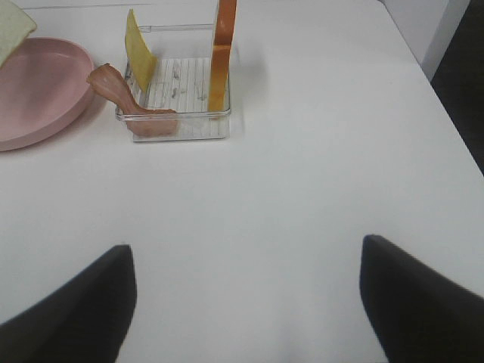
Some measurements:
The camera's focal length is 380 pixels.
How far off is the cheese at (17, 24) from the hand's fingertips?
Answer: about 17.5 in
